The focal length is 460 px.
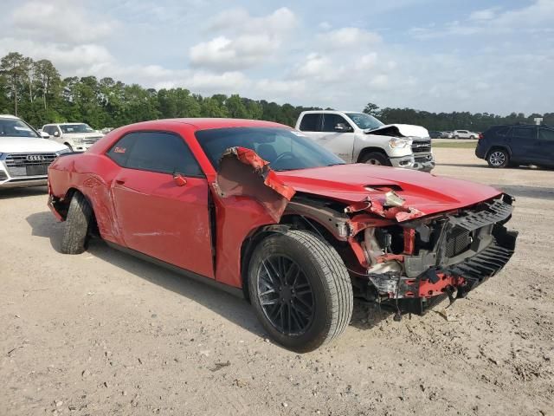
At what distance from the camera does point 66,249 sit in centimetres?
523

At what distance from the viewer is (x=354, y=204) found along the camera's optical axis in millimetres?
2809

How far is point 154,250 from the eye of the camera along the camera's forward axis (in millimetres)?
4082

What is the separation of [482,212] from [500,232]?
60 cm

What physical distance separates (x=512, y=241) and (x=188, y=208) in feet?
8.47

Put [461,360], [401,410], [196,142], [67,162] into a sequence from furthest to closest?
[67,162]
[196,142]
[461,360]
[401,410]

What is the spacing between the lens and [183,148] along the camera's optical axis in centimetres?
391

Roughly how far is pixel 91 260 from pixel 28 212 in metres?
3.45

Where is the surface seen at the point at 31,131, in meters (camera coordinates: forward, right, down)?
(10.50, -5.57, -1.74)

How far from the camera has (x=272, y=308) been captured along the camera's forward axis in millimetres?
3193

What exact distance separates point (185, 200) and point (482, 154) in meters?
15.5

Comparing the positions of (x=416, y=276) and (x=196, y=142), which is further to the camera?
(x=196, y=142)

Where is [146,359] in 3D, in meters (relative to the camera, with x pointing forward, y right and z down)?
(3.00, -0.84, 0.98)

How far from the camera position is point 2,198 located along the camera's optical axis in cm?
941

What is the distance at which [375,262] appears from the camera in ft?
9.39

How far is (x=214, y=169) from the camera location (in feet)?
11.8

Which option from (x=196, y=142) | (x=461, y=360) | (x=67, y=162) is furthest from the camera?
(x=67, y=162)

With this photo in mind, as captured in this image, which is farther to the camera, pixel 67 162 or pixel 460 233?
pixel 67 162

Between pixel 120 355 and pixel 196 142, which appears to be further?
pixel 196 142

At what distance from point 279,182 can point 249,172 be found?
253 millimetres

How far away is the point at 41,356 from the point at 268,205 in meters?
1.78

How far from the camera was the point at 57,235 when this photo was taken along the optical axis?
619 centimetres

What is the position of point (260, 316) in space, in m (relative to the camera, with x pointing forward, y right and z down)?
(3.25, -0.12, 0.76)
